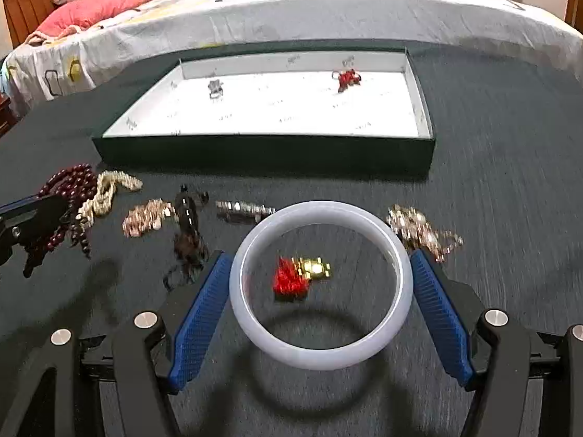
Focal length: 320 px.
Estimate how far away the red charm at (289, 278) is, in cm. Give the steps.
Physical size ≈ 1.9 cm
Edge pixels: (274, 276), (308, 281)
Apparent size = √((308 - 274)² + (281 - 276)²) = 34 px
Depth = focal length · physical size / apparent size = 320 · 1.9 / 34 = 17.9 cm
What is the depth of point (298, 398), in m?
0.129
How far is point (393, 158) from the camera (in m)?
0.239
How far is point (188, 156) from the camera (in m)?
0.264
